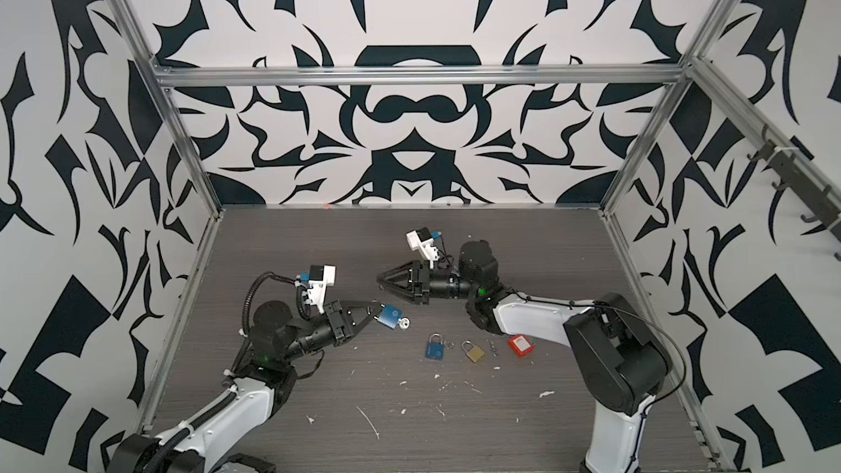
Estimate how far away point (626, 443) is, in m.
0.582
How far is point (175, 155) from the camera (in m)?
1.083
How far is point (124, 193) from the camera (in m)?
0.872
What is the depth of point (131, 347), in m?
0.900
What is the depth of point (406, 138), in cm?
111.4
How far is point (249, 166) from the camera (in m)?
1.176
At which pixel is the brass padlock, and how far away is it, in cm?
(475, 353), 94.7 cm
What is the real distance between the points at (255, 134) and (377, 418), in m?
0.767
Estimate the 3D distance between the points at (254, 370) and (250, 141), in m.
0.679
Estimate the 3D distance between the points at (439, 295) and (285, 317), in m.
0.302
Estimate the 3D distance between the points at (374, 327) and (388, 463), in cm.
27.8
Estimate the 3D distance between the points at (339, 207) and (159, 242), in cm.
49.7
